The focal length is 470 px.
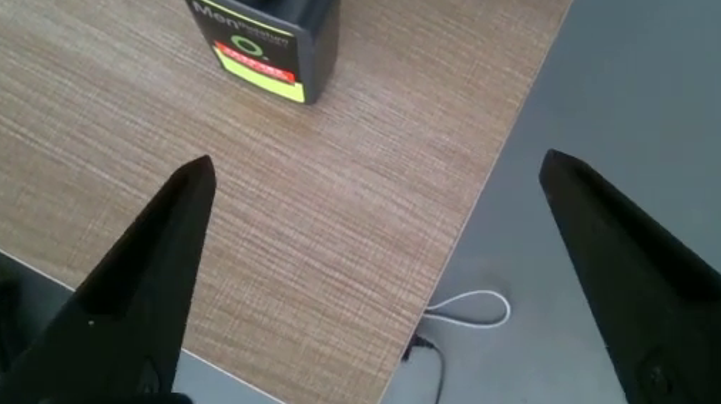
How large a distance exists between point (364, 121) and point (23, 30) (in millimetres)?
212

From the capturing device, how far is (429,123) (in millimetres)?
287

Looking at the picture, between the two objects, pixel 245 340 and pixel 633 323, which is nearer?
pixel 633 323

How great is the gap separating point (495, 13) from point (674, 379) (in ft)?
0.884

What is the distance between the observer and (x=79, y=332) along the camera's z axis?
71 millimetres

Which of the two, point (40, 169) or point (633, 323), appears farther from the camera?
point (40, 169)

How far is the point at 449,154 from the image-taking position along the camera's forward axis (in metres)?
0.287

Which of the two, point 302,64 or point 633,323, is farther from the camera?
point 302,64

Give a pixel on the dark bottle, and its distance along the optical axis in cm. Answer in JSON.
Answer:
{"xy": [258, 13], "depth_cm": 18.0}

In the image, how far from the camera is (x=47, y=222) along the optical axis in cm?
25.5

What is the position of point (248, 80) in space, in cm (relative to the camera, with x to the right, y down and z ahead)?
(-6.6, -7.2, 26.9)

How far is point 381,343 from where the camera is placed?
27.1 cm

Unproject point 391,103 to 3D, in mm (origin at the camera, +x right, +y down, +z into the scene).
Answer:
(18, -61, 285)

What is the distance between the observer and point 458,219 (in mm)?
284

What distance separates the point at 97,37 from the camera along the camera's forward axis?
0.268 metres

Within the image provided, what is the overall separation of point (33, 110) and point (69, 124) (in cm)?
2.3

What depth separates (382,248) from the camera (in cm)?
27.6

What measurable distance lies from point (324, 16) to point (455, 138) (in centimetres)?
12.8
